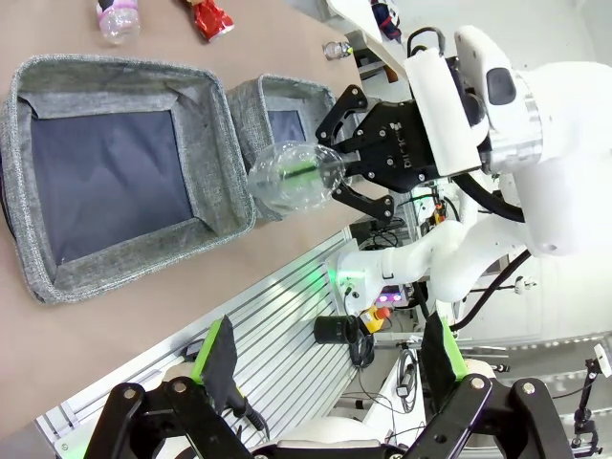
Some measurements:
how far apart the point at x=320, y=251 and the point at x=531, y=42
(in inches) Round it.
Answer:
about 131 in
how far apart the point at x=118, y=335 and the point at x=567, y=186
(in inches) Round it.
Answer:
about 19 in
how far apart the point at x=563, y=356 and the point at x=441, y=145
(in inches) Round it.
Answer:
about 171 in
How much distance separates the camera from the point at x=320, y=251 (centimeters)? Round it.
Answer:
about 103 cm
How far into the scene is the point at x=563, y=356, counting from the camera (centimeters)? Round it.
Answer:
about 310 cm
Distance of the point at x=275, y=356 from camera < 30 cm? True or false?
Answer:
false
